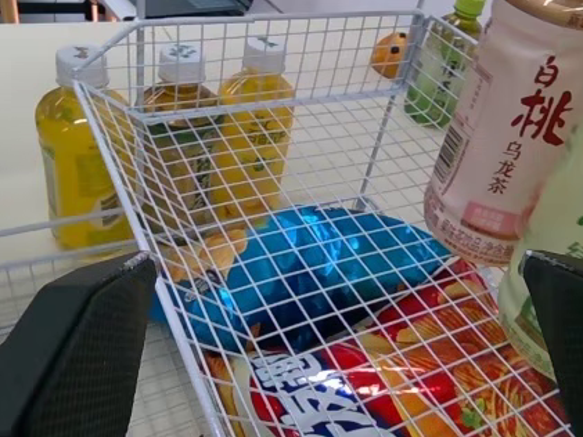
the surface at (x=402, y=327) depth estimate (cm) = 29.8
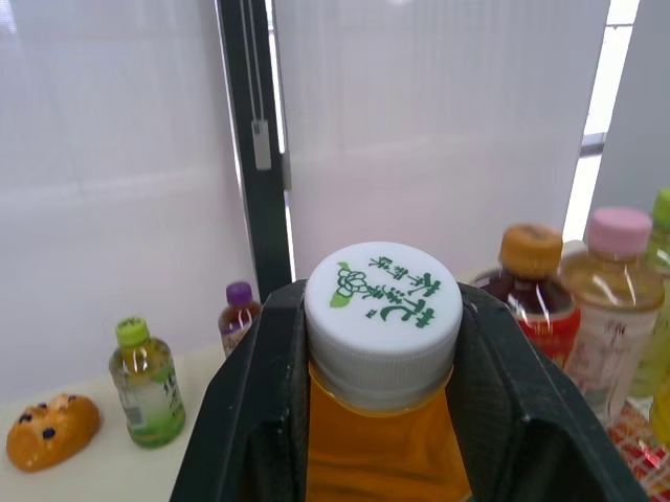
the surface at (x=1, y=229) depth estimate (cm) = 58.9
